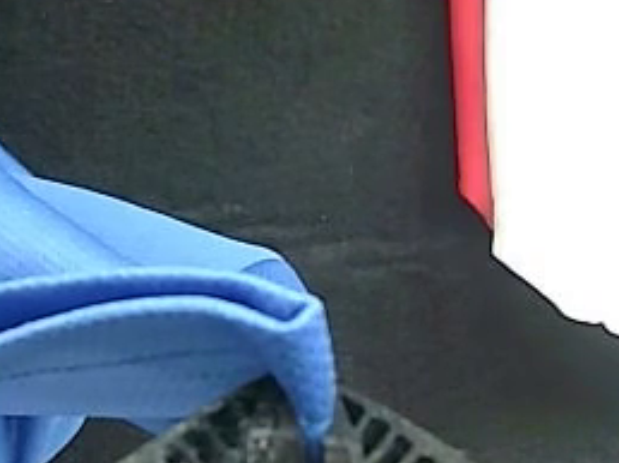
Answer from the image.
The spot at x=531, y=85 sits 296 mm from the camera.
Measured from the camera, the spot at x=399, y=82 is 323 mm away.
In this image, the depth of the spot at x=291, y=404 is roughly 128 mm.
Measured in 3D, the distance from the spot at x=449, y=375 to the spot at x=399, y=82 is 88 mm.
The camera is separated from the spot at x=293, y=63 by 320 mm.
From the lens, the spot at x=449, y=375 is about 319 mm away.
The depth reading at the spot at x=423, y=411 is 317 mm.
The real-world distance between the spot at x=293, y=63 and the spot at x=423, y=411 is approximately 109 mm.
